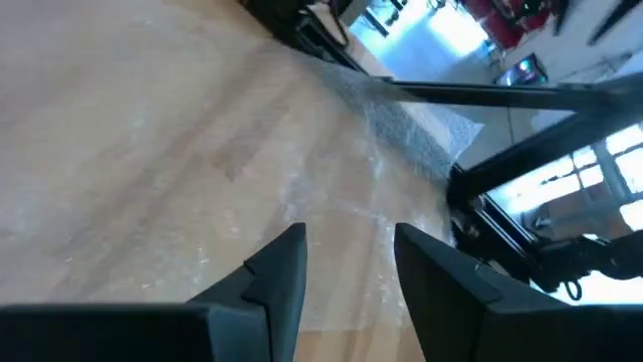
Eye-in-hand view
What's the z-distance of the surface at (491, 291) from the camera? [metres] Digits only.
0.06
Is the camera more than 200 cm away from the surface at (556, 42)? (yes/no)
Yes
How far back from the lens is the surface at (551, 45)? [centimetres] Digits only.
348
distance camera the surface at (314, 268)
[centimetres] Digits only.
30
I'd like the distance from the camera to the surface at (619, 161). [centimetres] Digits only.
279
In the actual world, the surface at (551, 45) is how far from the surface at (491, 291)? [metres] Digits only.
4.45
